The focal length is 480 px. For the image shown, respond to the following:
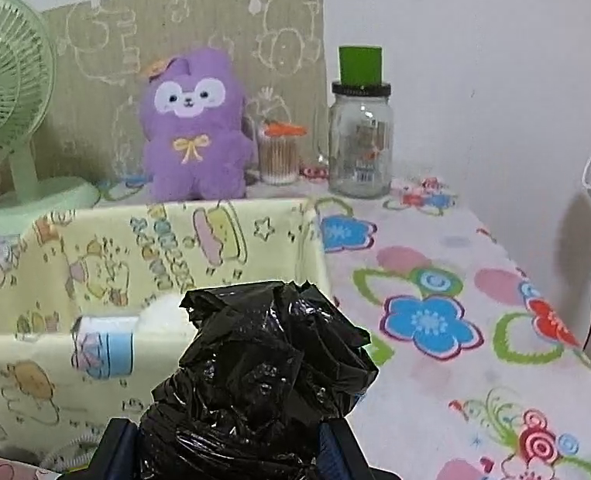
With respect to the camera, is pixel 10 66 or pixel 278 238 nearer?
pixel 278 238

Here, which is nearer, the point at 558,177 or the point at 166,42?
the point at 166,42

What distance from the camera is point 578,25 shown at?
25.29 inches

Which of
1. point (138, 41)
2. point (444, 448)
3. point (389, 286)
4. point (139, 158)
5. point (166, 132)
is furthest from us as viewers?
point (139, 158)

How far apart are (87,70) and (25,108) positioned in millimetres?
201

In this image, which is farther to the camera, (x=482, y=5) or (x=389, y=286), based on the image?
(x=482, y=5)

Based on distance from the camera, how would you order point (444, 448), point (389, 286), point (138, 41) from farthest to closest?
point (138, 41) → point (389, 286) → point (444, 448)

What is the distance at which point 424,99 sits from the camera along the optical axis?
695 mm

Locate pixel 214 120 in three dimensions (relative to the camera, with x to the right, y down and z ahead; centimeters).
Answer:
(-9.8, -15.2, 58.1)

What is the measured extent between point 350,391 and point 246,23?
0.625 m

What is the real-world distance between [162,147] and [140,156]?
151 mm

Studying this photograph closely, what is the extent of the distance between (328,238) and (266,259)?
0.176 metres

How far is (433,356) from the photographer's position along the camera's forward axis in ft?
1.064

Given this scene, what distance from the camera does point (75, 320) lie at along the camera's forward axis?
338 mm

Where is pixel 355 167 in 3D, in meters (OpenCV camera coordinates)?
(0.075, -0.089, 0.579)

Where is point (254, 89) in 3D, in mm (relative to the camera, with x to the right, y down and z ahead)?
(-55, -222, 677)

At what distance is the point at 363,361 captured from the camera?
0.412ft

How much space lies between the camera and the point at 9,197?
60.8 cm

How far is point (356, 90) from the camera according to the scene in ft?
1.788

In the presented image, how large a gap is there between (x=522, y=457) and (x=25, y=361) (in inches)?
10.74

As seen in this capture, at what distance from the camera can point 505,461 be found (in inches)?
9.38

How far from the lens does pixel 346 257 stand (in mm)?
457
